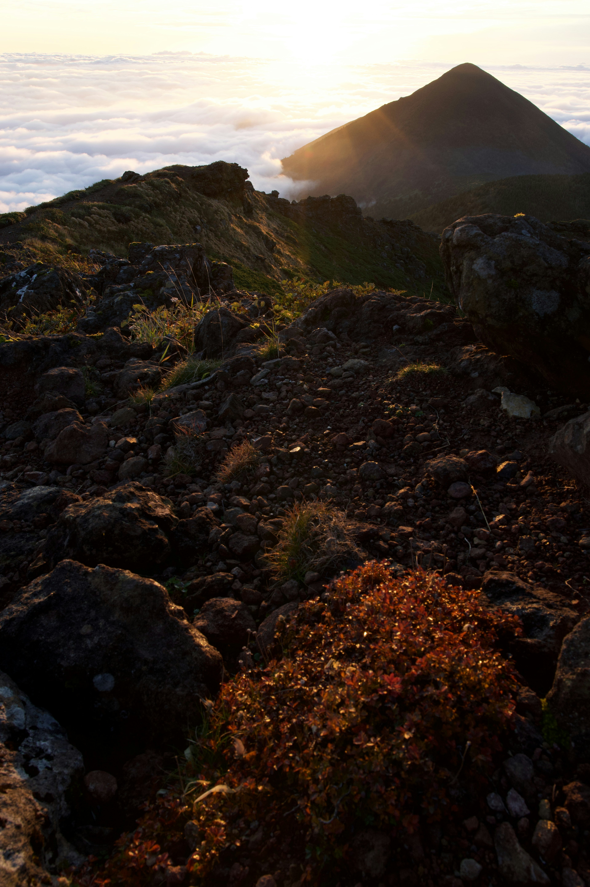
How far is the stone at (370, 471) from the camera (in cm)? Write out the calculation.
Edges: (359, 472), (385, 472)
True size: about 25.8 cm
Size in pixels = 385 - 359 = 26 px
Focal length: about 460 px
Distance = focal length * true size / size in pixels = 460 * 25.8 / 26 = 456.5 cm
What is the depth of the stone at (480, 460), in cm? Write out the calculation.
Edges: (463, 459), (496, 459)
True size: about 31.7 cm
Size in pixels = 496 - 463 = 33 px
Distance = focal length * true size / size in pixels = 460 * 31.7 / 33 = 441.9 cm
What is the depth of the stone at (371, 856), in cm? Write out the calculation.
Edges: (371, 828), (371, 877)
True size: about 21.7 cm
Size in pixels = 877 - 828 = 49 px
Distance = focal length * true size / size in pixels = 460 * 21.7 / 49 = 203.7 cm
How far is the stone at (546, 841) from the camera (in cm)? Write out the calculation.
Edges: (546, 820), (546, 862)
True size: about 17.8 cm
Size in pixels = 862 - 820 = 42 px
Distance = focal length * true size / size in pixels = 460 * 17.8 / 42 = 195.0 cm
